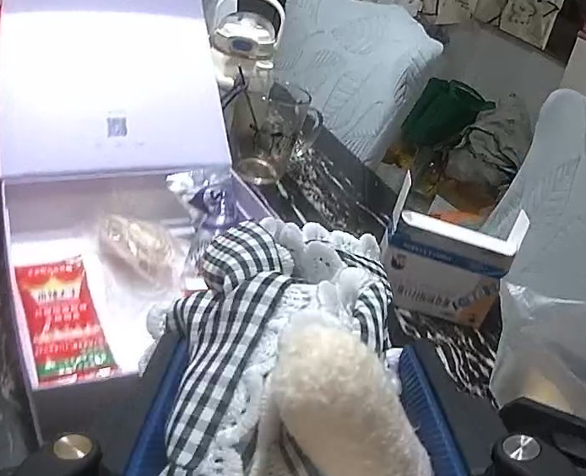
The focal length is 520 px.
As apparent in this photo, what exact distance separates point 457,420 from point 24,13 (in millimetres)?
512

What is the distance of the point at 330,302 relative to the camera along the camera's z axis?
11.2 cm

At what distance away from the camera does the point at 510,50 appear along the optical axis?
2221 millimetres

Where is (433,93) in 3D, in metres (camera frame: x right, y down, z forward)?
(0.630, -0.643, 2.195)

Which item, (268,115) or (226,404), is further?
(268,115)

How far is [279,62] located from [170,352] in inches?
38.74

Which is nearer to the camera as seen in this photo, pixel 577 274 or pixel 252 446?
pixel 252 446

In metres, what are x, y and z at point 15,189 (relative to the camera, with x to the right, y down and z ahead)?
(-0.235, -0.039, 0.394)

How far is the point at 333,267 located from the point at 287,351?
51mm

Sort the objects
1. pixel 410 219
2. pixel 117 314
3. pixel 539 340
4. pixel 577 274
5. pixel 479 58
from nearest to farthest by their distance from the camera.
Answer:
1. pixel 539 340
2. pixel 117 314
3. pixel 410 219
4. pixel 577 274
5. pixel 479 58

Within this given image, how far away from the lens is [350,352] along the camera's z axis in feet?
0.24

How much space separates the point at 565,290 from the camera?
26.75 inches

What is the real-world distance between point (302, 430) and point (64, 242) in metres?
0.41

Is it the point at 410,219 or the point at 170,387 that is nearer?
the point at 170,387

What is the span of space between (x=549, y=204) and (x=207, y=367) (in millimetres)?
752

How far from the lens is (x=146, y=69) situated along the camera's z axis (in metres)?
0.48

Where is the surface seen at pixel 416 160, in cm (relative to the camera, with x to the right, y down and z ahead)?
(57.9, -35.8, 236.0)

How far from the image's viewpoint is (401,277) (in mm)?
464

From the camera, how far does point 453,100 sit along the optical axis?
2.16 metres

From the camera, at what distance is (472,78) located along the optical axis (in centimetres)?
239.6

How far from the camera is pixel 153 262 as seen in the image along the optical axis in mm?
399

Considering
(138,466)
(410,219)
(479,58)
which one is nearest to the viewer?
(138,466)

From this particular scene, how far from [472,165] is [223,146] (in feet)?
6.06
